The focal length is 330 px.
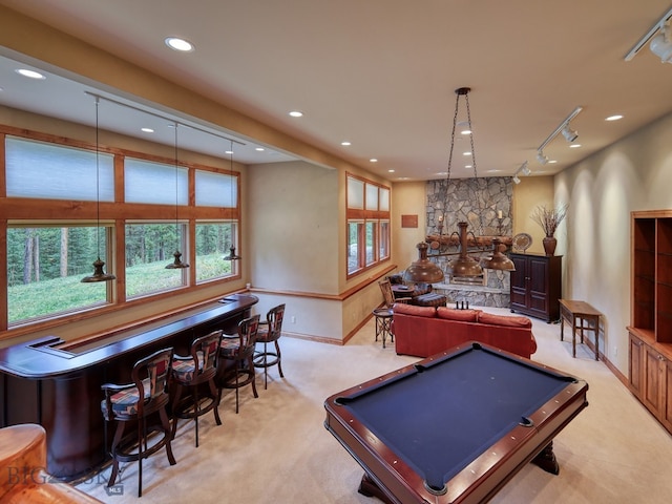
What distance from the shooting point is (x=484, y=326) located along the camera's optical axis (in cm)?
491

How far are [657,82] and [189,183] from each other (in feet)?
18.5

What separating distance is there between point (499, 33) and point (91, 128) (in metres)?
4.37

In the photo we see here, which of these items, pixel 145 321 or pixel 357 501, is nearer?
pixel 357 501

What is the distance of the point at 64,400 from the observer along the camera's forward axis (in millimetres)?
2828

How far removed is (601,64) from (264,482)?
415 centimetres

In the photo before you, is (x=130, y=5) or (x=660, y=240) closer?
(x=130, y=5)

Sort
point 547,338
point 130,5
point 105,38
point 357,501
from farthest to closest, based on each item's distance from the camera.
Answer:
point 547,338
point 357,501
point 105,38
point 130,5

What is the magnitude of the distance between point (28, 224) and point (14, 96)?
1.23 m

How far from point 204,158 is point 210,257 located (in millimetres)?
1730

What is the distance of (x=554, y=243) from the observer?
23.5 feet

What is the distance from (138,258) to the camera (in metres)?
4.56

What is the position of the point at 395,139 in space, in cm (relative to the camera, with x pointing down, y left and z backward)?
(-157, -83, -458)

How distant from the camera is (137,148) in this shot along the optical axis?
14.6 ft

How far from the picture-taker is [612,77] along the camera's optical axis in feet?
8.37

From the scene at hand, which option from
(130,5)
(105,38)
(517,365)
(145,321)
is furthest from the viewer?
(145,321)

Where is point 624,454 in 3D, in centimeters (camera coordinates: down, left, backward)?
(189, -270, -308)

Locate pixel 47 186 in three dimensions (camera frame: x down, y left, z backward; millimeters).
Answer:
(-705, 3097, -3533)

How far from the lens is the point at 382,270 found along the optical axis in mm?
8844

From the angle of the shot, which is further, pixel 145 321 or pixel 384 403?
pixel 145 321

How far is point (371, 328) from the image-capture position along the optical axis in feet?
22.9

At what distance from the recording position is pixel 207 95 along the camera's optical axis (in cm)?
297

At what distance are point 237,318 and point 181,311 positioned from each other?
3.06ft
